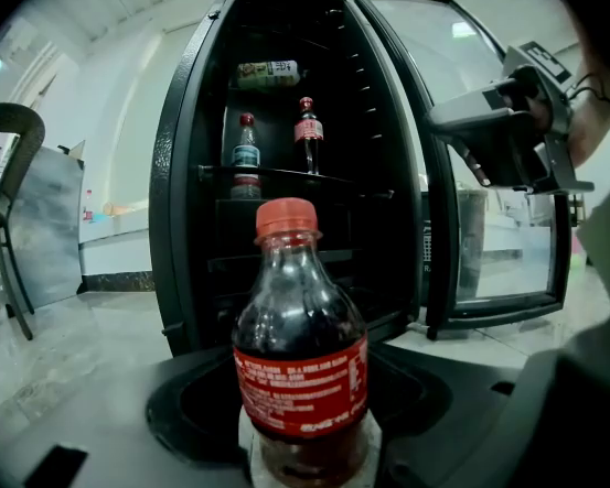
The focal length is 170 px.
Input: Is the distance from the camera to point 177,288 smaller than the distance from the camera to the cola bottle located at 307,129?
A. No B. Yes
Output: B.
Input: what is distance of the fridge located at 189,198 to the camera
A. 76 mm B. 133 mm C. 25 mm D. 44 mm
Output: B.
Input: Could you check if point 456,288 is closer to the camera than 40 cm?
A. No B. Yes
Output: B.
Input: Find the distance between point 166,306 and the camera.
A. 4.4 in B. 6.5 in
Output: A.
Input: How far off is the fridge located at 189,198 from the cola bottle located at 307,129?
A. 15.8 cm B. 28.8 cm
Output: B.
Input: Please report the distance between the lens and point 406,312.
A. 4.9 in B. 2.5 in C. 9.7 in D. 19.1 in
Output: C.
